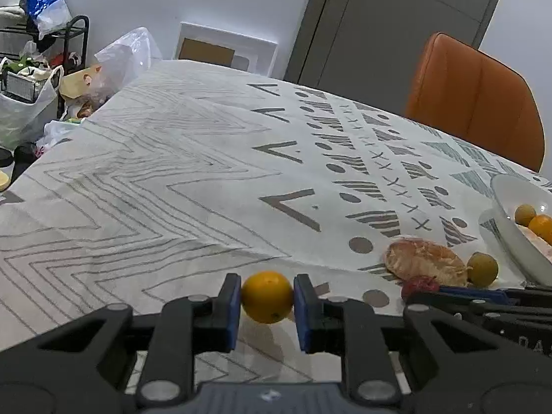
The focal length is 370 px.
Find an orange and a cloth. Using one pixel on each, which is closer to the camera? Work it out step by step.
Orange: pixel (267, 297), depth ≈ 13.3 cm
Cloth: pixel (174, 182), depth ≈ 24.8 cm
Comparison: 13.3 < 24.8
Closer to the camera: orange
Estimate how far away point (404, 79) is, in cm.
167.8
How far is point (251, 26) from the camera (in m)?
1.56
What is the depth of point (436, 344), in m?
0.07
